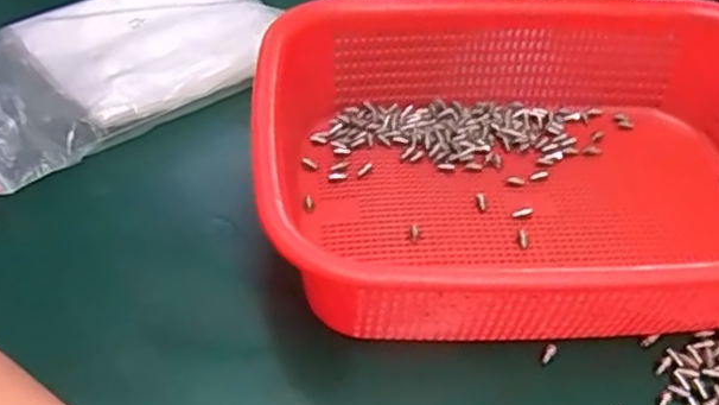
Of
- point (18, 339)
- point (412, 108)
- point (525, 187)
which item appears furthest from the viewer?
point (412, 108)

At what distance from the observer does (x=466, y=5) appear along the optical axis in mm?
407

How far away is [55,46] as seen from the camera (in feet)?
1.517

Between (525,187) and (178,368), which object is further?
(525,187)

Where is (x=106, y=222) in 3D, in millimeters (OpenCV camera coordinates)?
(-137, 11, 377)

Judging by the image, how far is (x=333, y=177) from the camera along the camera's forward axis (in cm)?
39.2

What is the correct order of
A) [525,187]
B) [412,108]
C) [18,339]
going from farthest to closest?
[412,108], [525,187], [18,339]

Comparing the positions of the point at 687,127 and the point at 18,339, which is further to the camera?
the point at 687,127

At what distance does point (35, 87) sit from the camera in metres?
0.435

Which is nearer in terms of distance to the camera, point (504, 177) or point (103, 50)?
point (504, 177)

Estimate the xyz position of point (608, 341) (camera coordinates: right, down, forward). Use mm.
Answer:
(118, 66, 330)

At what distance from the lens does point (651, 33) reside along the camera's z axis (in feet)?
1.364

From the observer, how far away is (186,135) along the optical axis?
1.414 ft

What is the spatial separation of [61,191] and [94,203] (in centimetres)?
1.9

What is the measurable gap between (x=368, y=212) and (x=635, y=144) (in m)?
0.172

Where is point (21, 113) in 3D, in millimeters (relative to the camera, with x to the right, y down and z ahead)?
(-203, -53, 425)

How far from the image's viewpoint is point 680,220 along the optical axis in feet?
1.287

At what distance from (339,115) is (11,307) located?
207mm

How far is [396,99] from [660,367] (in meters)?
0.214

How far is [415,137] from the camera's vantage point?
1.367ft

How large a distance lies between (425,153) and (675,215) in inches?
5.66

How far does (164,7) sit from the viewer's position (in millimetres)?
501

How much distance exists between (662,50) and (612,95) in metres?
0.037
